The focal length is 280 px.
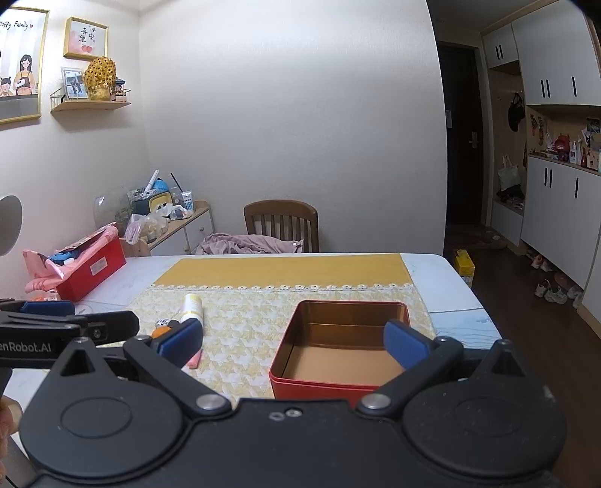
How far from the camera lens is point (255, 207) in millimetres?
1401

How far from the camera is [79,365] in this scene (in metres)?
0.07

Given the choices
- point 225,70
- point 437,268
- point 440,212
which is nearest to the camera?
point 437,268

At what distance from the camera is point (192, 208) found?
1331 mm

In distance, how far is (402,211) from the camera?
4.398 feet

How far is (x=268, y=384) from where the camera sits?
1.243 feet

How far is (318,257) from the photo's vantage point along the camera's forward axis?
758 mm

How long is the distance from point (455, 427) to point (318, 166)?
53.47 inches

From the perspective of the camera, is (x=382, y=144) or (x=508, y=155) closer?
(x=382, y=144)

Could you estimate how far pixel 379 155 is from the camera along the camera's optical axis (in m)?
1.25

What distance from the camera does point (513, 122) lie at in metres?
2.00

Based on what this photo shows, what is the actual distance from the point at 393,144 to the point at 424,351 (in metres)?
1.33

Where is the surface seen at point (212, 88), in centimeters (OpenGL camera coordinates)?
(-41.7, 85.6, -120.2)

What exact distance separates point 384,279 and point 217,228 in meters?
1.13

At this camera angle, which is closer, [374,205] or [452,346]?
[452,346]

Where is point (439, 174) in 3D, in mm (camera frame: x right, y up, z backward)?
(727, 411, -1233)

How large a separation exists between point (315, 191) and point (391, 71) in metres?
0.73

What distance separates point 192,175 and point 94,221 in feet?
2.02

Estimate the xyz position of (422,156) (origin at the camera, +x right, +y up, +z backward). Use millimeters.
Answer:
(627, 491, -1211)

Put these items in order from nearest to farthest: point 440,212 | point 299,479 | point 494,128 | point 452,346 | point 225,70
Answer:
point 299,479 < point 452,346 < point 225,70 < point 440,212 < point 494,128

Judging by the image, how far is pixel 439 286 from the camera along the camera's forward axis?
1.829 ft

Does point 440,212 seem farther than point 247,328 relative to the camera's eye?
Yes

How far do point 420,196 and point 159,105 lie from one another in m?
1.48
